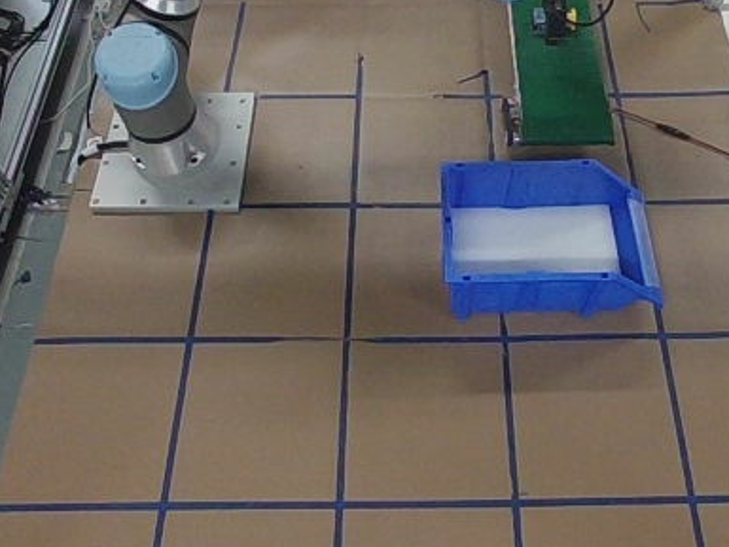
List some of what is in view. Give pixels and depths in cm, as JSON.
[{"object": "white foam pad right bin", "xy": [487, 239], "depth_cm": 111.4}, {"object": "red black wire pair", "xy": [676, 135], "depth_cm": 124.6}]
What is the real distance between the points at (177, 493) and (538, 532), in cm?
49.2
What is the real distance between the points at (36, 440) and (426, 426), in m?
0.554
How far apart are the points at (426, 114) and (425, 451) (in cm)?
60.5
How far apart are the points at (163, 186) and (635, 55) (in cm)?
90.4
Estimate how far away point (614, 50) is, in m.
1.350
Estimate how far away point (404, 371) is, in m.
1.037
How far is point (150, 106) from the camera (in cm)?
105.0
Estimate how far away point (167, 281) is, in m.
1.116
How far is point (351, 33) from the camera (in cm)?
138.2
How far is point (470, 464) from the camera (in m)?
0.972
